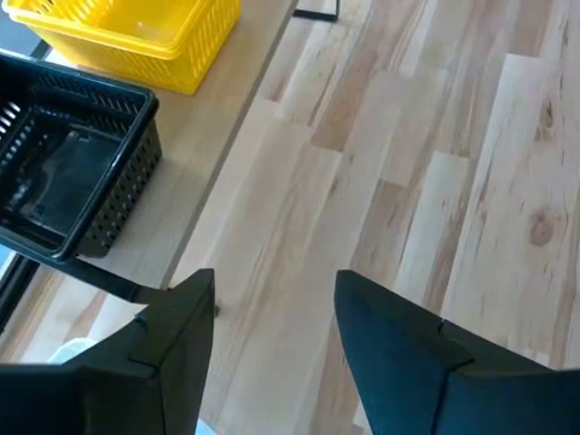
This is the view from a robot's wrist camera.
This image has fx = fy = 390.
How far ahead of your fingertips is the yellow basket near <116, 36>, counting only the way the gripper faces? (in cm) 19.7
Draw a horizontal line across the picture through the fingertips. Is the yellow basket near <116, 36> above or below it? Above
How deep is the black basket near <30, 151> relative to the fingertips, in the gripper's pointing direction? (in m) 0.221
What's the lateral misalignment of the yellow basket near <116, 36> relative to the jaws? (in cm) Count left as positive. 10.0
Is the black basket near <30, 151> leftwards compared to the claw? Yes
